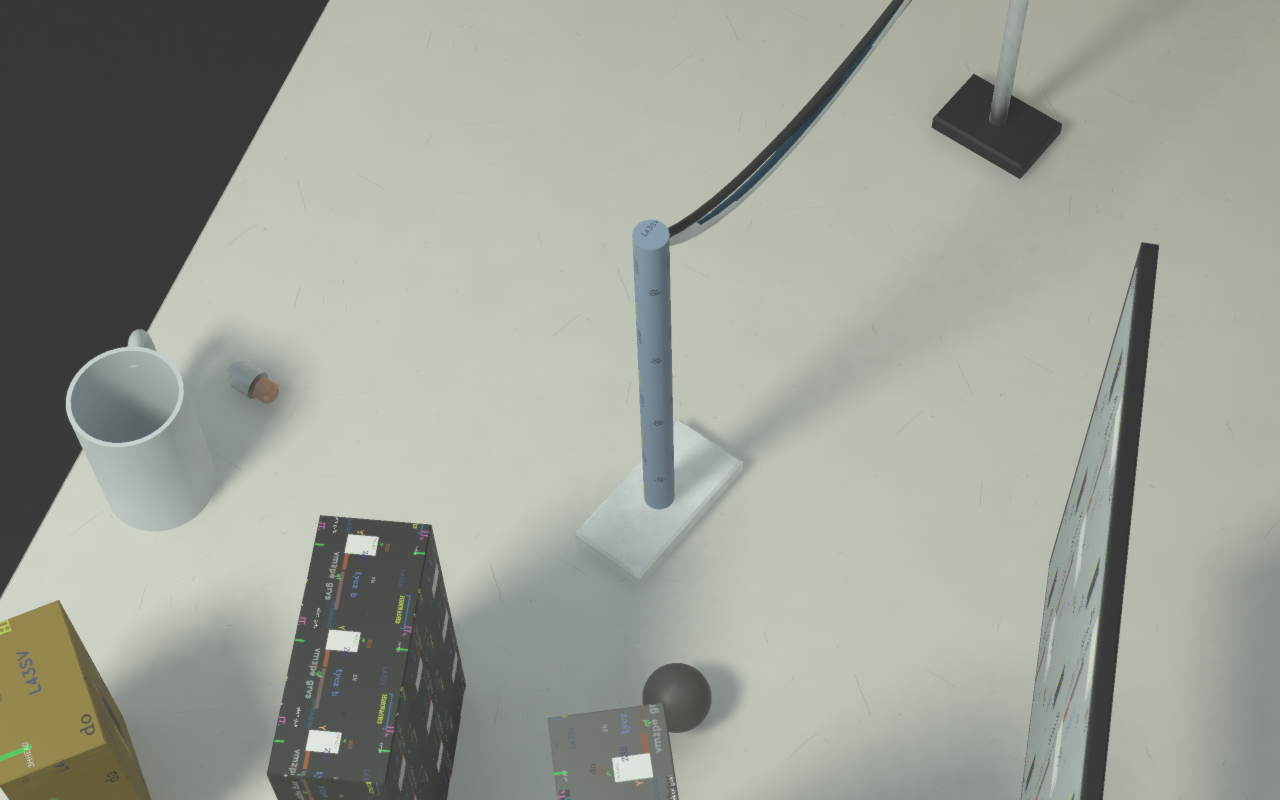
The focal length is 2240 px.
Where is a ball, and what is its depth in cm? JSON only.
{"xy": [679, 695], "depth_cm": 136.0}
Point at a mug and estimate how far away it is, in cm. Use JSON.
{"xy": [133, 409], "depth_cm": 147.3}
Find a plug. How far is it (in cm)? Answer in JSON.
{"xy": [252, 381], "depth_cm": 151.0}
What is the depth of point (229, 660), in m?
1.424
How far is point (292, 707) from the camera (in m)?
1.175
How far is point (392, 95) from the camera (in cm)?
166.1
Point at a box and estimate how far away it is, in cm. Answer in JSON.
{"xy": [370, 670], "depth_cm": 118.5}
